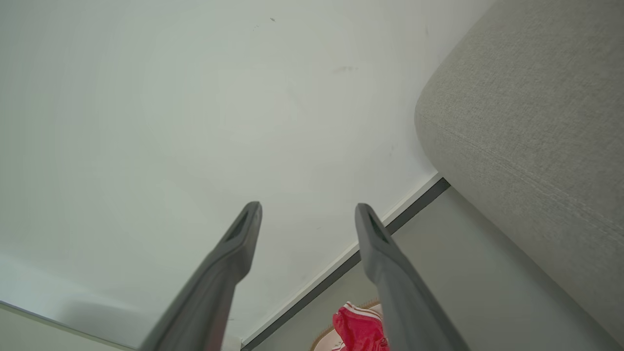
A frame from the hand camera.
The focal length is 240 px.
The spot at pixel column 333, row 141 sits 58 centimeters from the camera.
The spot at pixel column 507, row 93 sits 23 centimeters from the camera.
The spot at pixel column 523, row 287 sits 41 centimeters from the camera.
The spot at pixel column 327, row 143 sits 58 centimeters from the camera.
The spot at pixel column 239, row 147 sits 57 centimeters from the camera.
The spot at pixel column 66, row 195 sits 60 centimeters from the camera.
